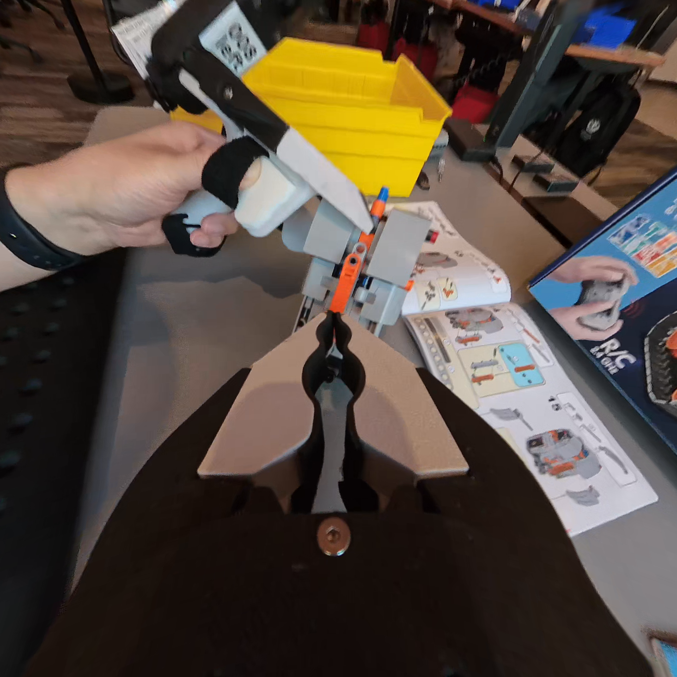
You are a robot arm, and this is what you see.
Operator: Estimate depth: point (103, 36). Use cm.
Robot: 263.2
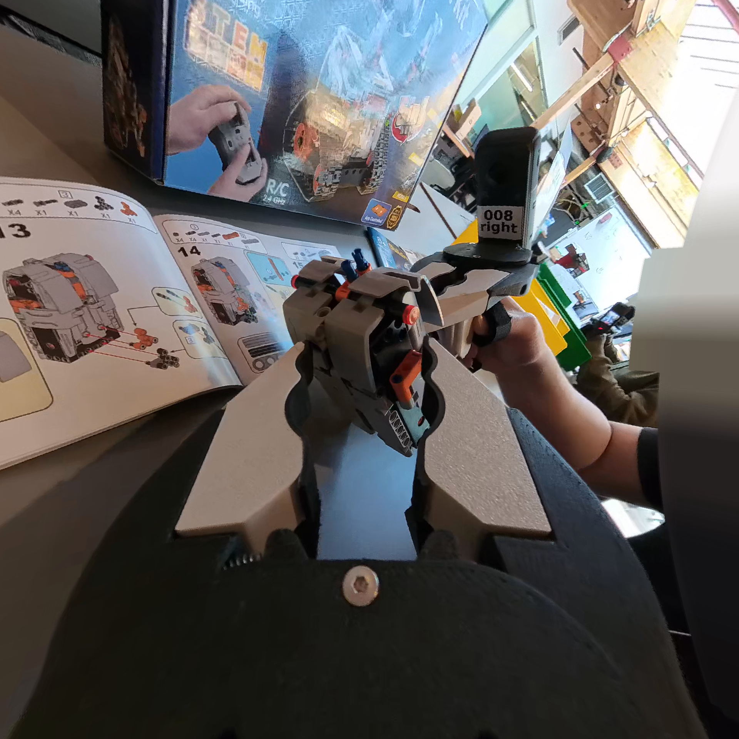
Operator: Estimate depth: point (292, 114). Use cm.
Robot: 21.9
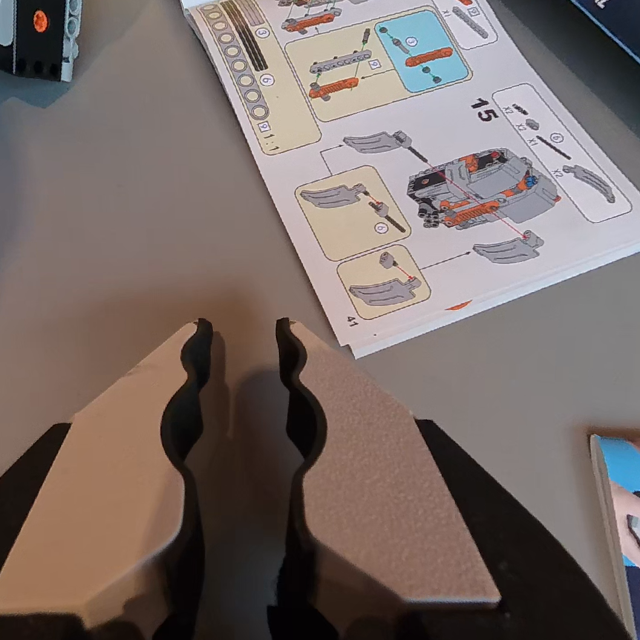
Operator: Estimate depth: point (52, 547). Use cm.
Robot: 6.3
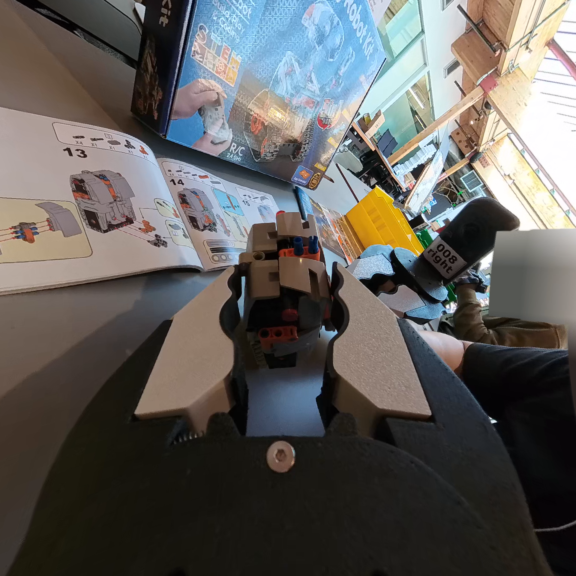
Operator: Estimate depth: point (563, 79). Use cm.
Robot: 458.3
